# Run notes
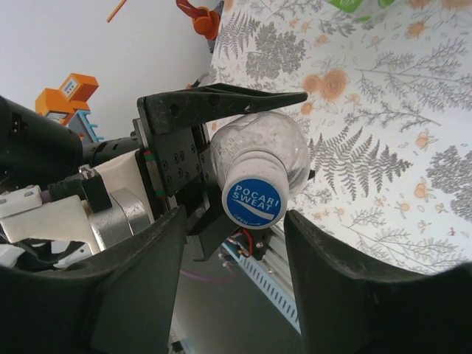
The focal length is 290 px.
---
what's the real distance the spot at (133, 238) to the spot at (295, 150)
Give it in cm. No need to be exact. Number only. 10
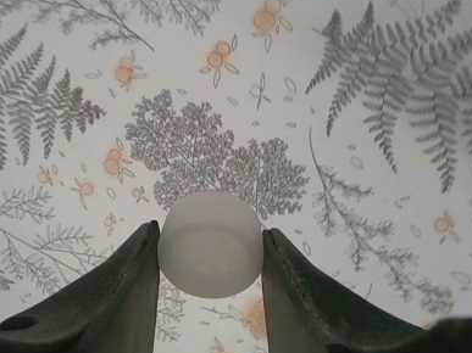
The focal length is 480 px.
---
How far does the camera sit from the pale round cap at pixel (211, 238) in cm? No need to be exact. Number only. 13
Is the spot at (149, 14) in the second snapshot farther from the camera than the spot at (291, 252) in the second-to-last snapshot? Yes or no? Yes
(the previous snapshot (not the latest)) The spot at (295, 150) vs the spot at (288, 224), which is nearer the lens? spot at (288, 224)
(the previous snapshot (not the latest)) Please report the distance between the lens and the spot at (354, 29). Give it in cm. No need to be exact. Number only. 40
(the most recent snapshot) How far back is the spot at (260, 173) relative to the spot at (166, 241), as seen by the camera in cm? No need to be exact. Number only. 16
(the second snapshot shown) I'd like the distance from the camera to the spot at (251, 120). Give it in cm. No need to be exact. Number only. 29
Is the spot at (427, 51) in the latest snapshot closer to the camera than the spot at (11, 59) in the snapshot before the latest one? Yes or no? Yes
